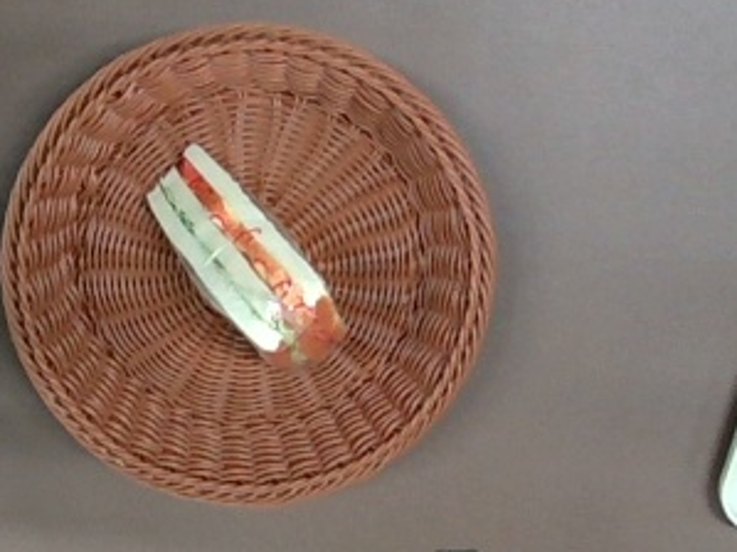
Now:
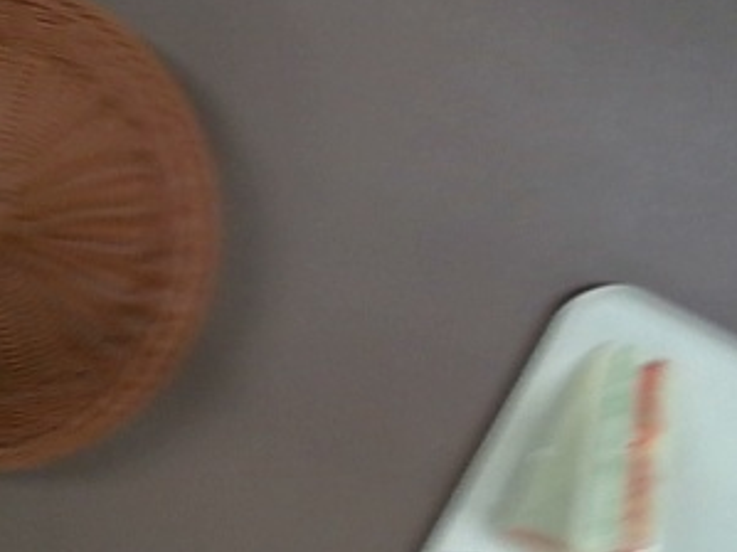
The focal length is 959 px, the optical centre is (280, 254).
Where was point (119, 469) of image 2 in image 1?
[428, 454]
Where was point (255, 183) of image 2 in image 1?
[495, 156]
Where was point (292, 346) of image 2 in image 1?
[565, 298]
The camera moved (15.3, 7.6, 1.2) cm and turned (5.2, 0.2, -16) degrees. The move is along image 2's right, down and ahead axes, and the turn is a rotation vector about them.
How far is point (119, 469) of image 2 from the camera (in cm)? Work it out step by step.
In image 1: (428, 454)
Lens distortion: small
Without the rotation = (428, 454) rotated by (-5.2, -0.2, 16) degrees = (354, 579)
Parallax in x = 354 - 119 = 235 px
Pixels from centre = 354 - 280 = 74 px
Depth = (focal length × move right - pixels from centre × move ahead) / parallax = (959 × 15.3 - 74 × 1.2) / 235 = (14672.7 - 88.8) / 235 = 14583.9 / 235 = 62.1 cm
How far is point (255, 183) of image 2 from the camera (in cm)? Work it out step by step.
In image 1: (495, 156)
Lens distortion: small
Without the rotation = (495, 156) rotated by (-5.2, -0.2, 16) degrees = (498, 305)
Parallax in x = 498 - 255 = 243 px
Pixels from centre = 498 - 280 = 218 px
Depth = (focal length × move right - pixels from centre × move ahead) / parallax = (959 × 15.3 - 218 × 1.2) / 243 = (14672.7 - 261.6) / 243 = 14411.1 / 243 = 59.3 cm
